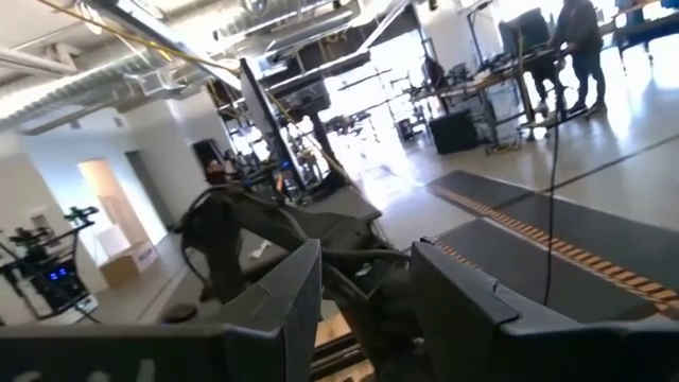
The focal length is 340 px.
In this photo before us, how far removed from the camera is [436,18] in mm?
4986

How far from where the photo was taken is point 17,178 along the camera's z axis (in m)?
4.209

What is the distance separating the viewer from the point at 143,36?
263.5 centimetres

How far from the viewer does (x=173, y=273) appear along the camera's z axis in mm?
4532

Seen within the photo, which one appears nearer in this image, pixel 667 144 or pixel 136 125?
pixel 667 144

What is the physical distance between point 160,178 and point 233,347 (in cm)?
651.0

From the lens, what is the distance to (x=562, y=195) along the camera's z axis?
105.18 inches

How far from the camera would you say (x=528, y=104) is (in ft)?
13.445

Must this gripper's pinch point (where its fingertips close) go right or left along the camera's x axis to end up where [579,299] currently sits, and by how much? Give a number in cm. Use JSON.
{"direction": "right", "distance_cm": 118.6}

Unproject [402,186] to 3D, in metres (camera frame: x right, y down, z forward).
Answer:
(0.851, -0.087, 4.433)

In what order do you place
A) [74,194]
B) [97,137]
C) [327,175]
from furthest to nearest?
[97,137]
[74,194]
[327,175]

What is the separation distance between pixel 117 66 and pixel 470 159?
4.409 metres

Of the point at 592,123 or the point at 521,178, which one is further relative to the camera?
the point at 592,123

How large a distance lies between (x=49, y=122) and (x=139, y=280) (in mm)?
2471

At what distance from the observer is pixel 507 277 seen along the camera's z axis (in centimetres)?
203.4

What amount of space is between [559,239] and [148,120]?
234.90 inches

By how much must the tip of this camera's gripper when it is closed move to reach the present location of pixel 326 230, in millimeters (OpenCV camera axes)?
(-22, 24, 273)

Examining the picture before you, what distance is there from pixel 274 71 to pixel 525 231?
14.507 feet

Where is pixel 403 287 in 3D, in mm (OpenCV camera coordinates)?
(65, 92, 333)

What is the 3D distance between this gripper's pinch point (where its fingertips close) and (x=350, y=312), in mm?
270

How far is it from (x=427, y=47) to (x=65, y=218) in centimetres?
553.5

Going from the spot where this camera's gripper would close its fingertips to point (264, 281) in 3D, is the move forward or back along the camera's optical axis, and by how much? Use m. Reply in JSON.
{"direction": "back", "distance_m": 0.035}

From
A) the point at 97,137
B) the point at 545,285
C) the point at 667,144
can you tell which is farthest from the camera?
the point at 97,137

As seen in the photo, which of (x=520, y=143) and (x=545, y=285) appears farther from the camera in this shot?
(x=520, y=143)

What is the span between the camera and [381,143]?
5.413 metres

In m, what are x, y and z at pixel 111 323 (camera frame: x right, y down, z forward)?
(-2.428, 1.407, 3.671)

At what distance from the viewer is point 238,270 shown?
56.3 centimetres
